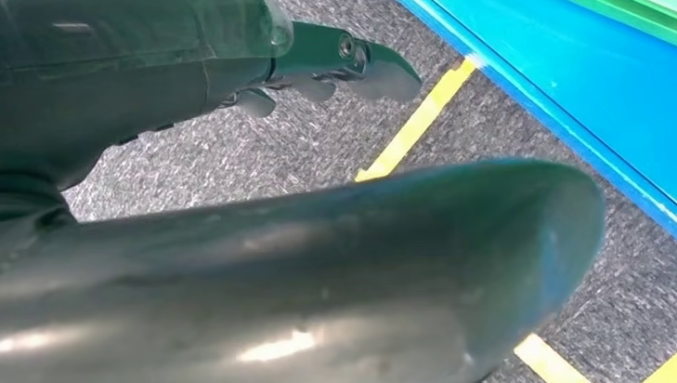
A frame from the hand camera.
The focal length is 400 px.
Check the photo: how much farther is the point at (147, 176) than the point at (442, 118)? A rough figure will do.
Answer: about 112 mm
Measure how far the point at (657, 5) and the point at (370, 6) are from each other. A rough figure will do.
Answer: about 433 mm
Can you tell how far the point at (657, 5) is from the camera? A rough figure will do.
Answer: about 281 mm
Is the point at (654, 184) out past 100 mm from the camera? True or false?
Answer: true
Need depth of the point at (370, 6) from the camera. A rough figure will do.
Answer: about 638 mm
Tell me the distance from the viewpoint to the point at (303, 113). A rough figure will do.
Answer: about 664 mm
